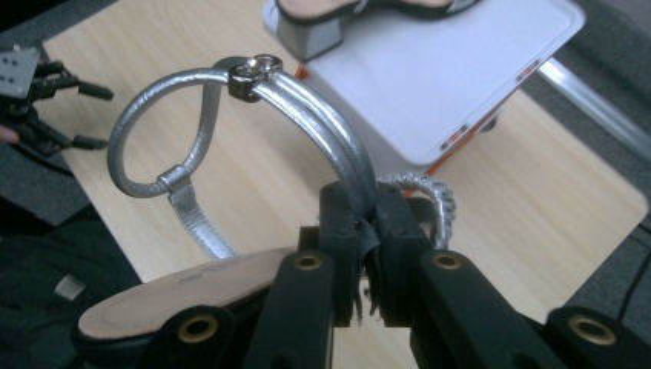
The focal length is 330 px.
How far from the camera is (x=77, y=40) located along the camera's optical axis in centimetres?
54.2

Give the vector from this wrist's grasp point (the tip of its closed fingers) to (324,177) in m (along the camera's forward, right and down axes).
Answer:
(0.360, -0.008, -0.020)

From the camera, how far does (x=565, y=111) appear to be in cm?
123.4

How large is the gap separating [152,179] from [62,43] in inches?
11.64

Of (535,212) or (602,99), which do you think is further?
(602,99)

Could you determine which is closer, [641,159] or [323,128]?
[323,128]

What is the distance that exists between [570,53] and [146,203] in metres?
1.594

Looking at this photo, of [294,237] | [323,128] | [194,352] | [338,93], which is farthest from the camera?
[294,237]

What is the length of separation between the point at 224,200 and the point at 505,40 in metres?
0.386

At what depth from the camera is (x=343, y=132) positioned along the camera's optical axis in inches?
3.51

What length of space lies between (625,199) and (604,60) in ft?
3.918

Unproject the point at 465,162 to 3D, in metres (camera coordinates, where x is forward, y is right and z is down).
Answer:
(0.482, 0.206, -0.034)

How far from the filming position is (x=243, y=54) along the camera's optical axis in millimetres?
531

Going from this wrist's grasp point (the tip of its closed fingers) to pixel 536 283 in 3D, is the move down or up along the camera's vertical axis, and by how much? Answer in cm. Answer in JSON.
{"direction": "down", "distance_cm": 12.0}

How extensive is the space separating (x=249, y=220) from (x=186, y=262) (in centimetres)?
9.8

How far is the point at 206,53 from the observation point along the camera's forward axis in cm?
53.3

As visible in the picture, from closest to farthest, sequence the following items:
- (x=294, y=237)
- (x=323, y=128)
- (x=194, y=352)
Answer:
1. (x=194, y=352)
2. (x=323, y=128)
3. (x=294, y=237)

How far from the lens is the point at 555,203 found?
46.5 cm

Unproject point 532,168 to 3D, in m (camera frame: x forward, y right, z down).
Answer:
(0.480, 0.301, -0.025)

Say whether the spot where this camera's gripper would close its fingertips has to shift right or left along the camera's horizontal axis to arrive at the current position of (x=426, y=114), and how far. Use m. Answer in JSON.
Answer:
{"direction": "right", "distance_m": 0.087}

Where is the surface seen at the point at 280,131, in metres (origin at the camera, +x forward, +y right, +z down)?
(0.493, -0.065, -0.080)

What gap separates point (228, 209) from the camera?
1.514ft

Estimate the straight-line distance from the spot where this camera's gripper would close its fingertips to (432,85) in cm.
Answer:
25.2

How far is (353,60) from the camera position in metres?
0.330

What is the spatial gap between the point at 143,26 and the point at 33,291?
1.436 feet

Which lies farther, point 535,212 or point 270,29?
point 535,212

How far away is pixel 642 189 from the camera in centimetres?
115.4
